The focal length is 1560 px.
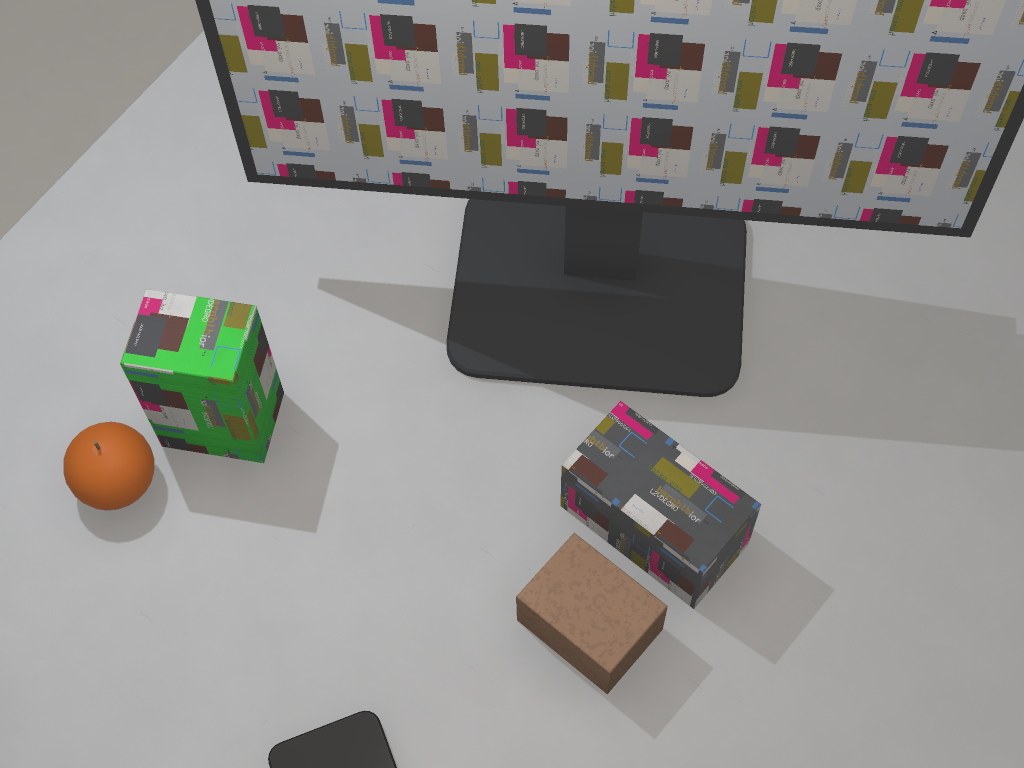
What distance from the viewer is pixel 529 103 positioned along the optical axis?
989 mm

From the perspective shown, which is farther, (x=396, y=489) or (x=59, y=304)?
(x=59, y=304)

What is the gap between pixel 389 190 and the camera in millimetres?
1093

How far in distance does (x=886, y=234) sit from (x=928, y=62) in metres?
0.31

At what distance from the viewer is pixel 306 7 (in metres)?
0.93

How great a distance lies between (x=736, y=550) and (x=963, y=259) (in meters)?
0.32

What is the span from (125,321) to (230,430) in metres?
0.16

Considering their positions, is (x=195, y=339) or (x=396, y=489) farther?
(x=396, y=489)

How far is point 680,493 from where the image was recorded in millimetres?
1034

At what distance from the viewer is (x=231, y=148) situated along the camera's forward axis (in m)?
1.26

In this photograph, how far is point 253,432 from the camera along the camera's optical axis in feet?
3.56

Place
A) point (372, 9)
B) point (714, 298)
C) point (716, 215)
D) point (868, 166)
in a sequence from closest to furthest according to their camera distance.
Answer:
point (372, 9), point (868, 166), point (716, 215), point (714, 298)

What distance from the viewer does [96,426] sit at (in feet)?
3.57

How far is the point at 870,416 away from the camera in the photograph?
1.14 m

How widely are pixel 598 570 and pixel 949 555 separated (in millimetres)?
254

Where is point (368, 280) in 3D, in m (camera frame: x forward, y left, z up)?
(1.199, 0.111, 0.080)

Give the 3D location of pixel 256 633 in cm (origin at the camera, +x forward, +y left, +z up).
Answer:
(106.9, 17.6, -17.2)

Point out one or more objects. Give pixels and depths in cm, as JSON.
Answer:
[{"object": "monitor", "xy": [626, 148], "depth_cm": 102.0}]
